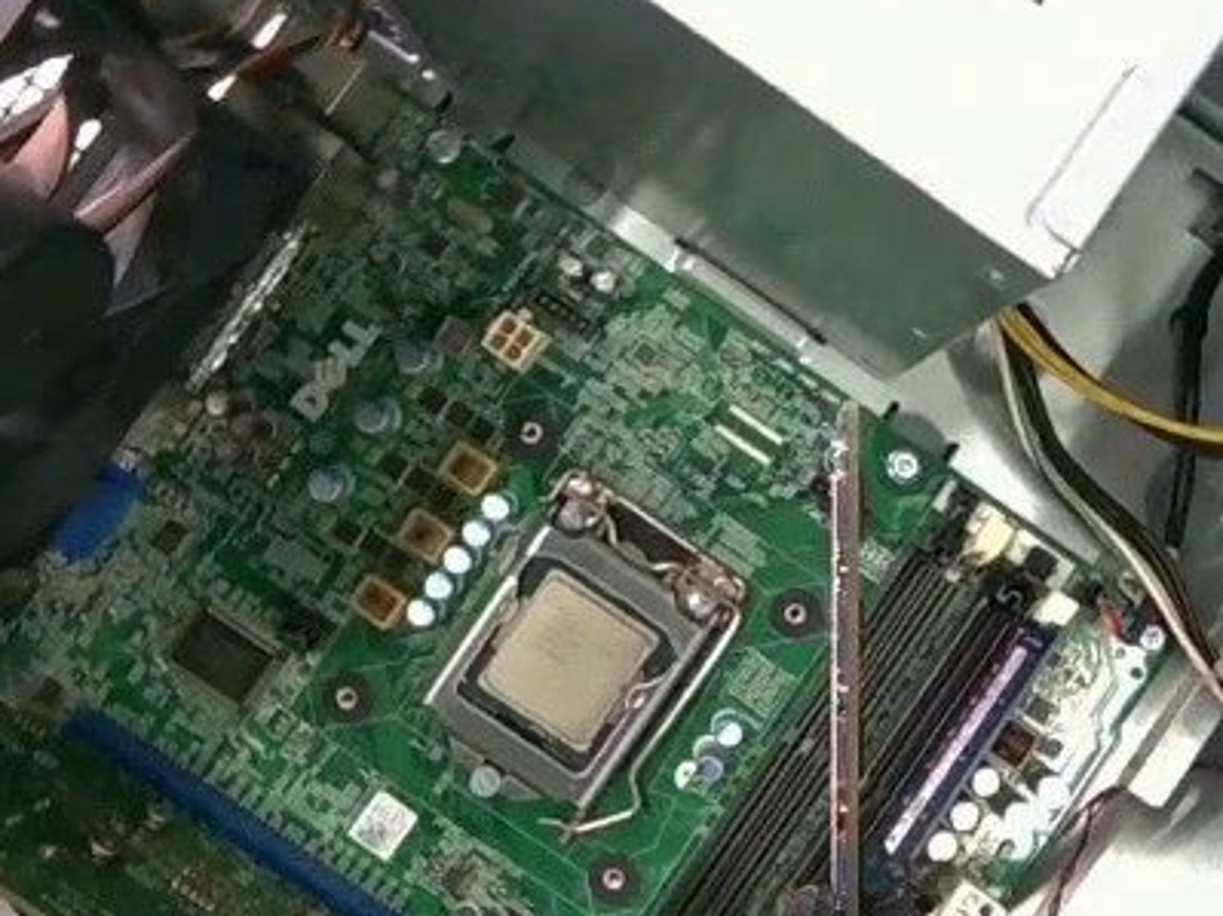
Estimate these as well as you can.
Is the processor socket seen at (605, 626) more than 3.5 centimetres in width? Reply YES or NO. YES
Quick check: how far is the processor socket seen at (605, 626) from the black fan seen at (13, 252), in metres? Roughly 0.145 metres in a straight line.
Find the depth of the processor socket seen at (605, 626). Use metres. Looks like 0.280 metres.
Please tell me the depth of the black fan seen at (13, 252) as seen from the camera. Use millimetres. 173 millimetres.
